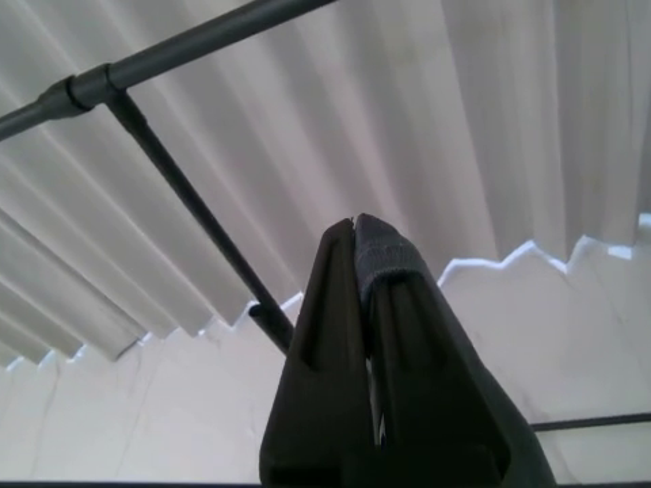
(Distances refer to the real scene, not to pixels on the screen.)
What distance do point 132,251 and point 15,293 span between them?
1.931 ft

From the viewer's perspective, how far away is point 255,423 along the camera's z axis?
1405mm

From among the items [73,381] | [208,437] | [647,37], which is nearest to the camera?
[647,37]

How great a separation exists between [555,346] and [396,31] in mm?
925

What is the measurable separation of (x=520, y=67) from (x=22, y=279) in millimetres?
1735

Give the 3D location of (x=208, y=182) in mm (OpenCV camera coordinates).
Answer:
(-336, -177, 1263)

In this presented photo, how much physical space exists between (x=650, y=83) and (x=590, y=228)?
18.78 inches

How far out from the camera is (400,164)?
1.211m

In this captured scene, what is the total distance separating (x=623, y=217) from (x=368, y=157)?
752 millimetres

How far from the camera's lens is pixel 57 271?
1.584 meters

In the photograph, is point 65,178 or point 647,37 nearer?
point 647,37

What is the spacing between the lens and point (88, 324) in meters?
1.766

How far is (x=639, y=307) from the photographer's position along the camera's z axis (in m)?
1.202

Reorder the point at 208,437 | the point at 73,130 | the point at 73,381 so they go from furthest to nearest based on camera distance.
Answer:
1. the point at 73,381
2. the point at 208,437
3. the point at 73,130

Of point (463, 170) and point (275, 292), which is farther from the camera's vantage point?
point (275, 292)

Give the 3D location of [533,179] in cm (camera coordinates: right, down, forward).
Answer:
(57.9, -17.8, 122.5)

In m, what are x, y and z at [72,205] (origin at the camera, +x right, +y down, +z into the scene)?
(-0.780, -0.119, 1.341)

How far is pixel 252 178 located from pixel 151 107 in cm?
32.3

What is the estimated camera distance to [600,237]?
135.4 centimetres

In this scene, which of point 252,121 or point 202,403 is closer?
point 252,121

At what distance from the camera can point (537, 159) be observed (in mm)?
1165

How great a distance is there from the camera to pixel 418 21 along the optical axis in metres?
0.942

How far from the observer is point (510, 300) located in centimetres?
136.2
